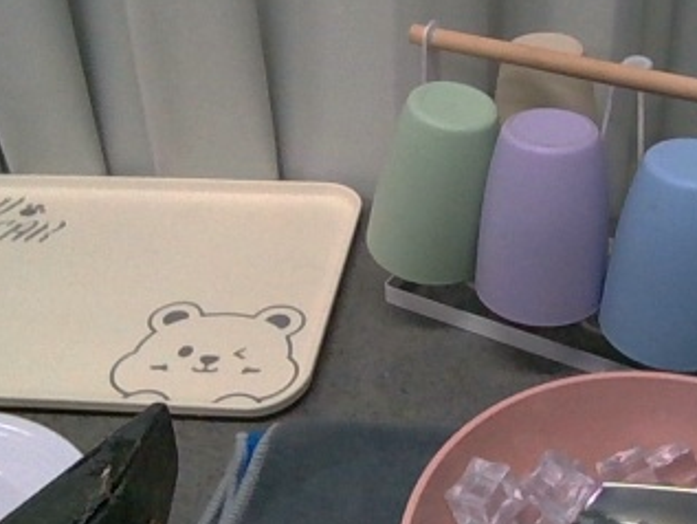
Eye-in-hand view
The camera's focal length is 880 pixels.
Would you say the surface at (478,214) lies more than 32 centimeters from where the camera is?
Yep
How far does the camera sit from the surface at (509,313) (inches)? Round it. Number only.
20
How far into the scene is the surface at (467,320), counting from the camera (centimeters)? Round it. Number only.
57
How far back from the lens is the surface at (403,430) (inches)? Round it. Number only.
19
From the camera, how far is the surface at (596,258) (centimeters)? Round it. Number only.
47
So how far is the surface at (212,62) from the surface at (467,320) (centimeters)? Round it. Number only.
28
